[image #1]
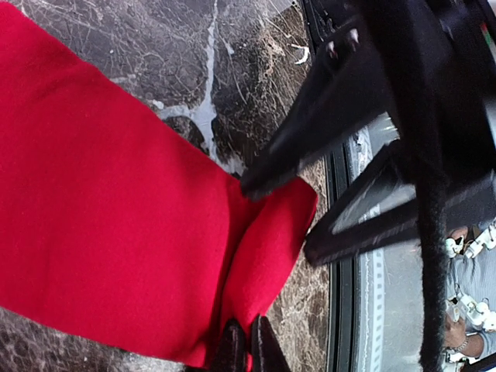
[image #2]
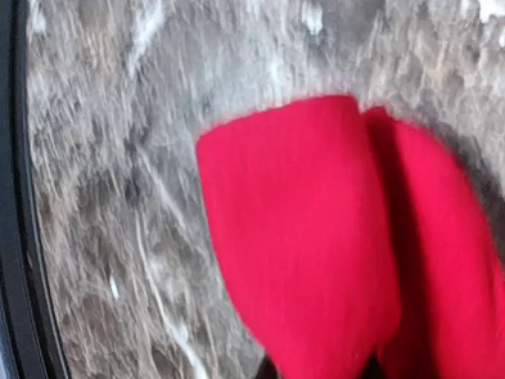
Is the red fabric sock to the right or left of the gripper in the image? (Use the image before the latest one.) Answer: left
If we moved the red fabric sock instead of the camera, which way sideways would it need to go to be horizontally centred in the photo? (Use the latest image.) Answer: left
